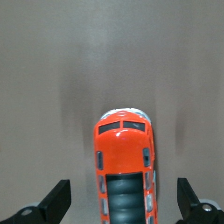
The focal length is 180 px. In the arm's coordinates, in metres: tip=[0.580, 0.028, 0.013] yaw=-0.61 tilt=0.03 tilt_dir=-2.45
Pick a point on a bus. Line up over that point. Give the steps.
Bus: pixel (124, 168)
Going straight down, the gripper lands at: (125, 182)
Gap right in the image ≈ 0.002 m
Gap up in the image ≈ 0.026 m
Image right, in the arm's axes = (cos(yaw), sin(yaw)) = (cos(-0.61), sin(-0.61)) = (0.820, -0.573)
Image up, in the arm's axes = (-sin(yaw), cos(yaw)) = (0.573, 0.820)
Move = gap right * image right + gap up * image up = 0.002 * (0.820, -0.573) + 0.026 * (0.573, 0.820) = (0.017, 0.020) m
Target = tip + move = (0.580, 0.028) + (0.017, 0.020) = (0.597, 0.048) m
Length of the move = sqrt(0.017^2 + 0.020^2) = 0.026 m
Lined up already (within 0.02 m)? 0.026 >= 0.02, so no
